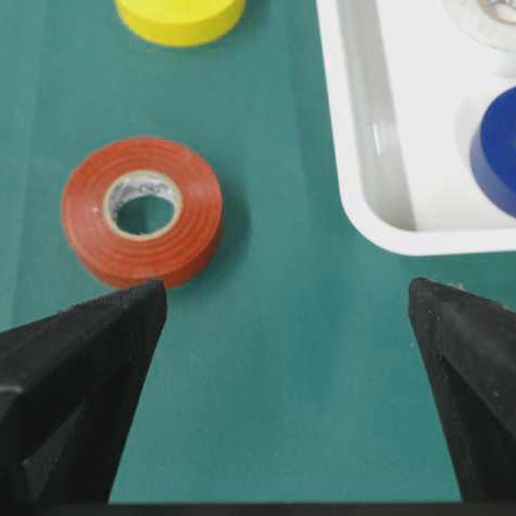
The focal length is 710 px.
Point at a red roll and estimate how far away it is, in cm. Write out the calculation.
Position in the image: (96, 219)
Edges: (61, 213), (222, 213)
Size in pixels = 222 − 61 = 161 px
Real size ≈ 7.2 cm
Depth = focal length × real size ÷ size in pixels = 710 × 7.2 ÷ 161 = 31.8 cm
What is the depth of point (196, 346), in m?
0.32
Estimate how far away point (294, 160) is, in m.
0.36
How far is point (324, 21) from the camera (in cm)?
34.4
